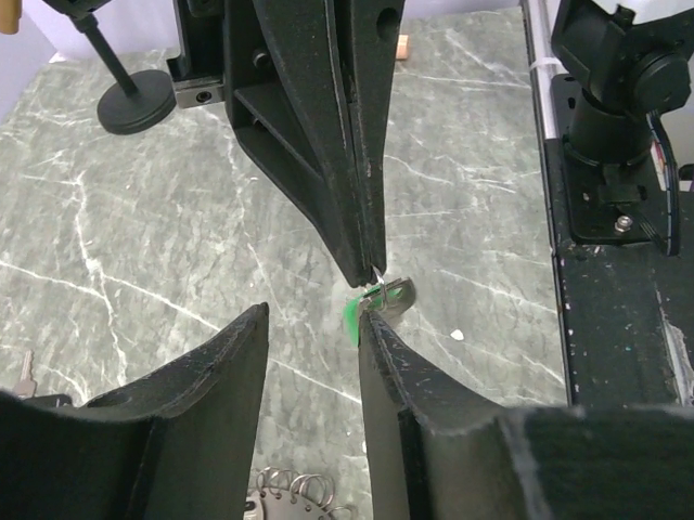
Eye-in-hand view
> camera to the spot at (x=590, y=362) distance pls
33 cm
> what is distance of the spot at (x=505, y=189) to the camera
42 cm
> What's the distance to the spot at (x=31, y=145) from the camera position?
60 cm
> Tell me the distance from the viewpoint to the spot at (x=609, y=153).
38 cm
